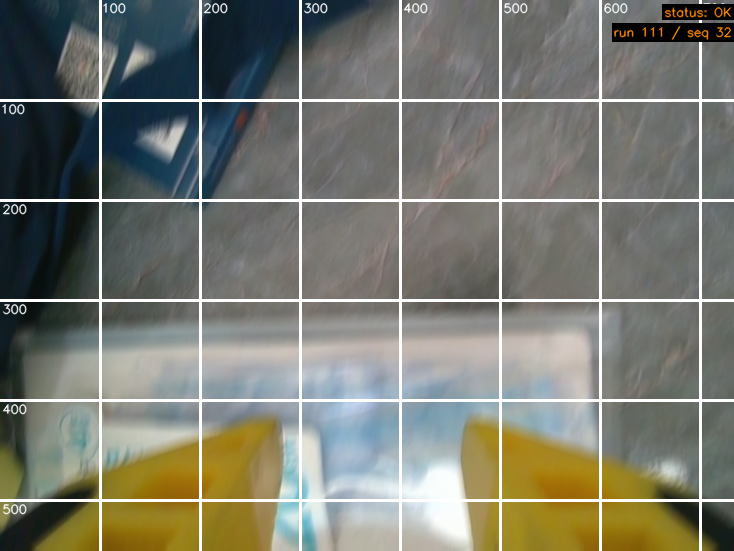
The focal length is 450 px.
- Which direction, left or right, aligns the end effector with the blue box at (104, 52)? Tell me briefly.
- Easy: left.
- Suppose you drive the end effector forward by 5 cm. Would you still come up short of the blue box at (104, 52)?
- Yes
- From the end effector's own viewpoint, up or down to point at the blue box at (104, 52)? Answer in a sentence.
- I'd say up.
